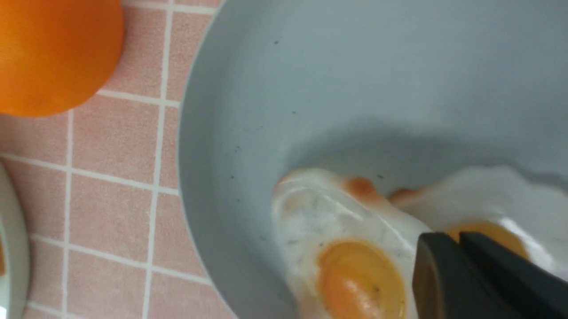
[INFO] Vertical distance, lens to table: 16.7cm
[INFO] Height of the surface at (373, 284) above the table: 2.1cm
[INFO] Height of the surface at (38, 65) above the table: 4.9cm
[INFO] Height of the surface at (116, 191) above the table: 0.0cm
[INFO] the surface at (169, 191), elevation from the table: 0.0cm
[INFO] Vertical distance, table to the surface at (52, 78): 4.3cm
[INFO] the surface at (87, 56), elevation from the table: 3.3cm
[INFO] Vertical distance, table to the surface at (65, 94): 3.5cm
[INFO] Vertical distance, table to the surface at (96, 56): 2.9cm
